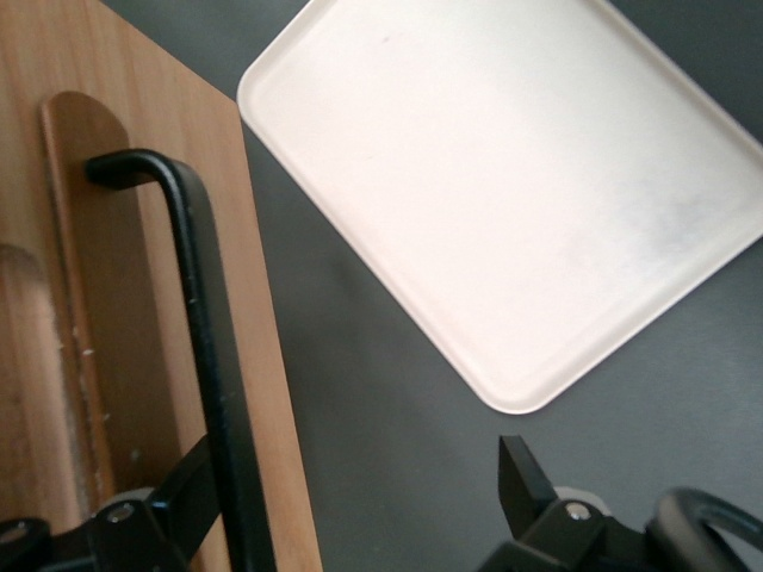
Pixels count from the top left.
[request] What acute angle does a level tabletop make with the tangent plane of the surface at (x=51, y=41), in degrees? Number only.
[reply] 83
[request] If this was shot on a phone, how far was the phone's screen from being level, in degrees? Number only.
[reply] 13
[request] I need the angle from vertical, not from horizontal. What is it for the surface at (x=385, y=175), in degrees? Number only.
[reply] 90
